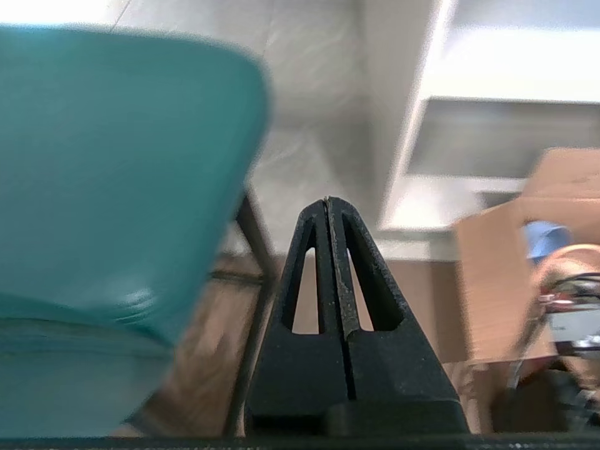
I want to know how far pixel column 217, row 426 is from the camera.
73.9 centimeters.
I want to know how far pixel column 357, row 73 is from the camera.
135.9 centimeters.
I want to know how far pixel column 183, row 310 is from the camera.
27.7 centimeters.
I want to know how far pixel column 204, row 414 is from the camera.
75.4 centimeters.
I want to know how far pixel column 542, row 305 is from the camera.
62.3 centimeters.
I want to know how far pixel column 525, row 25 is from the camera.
70.4 centimeters.
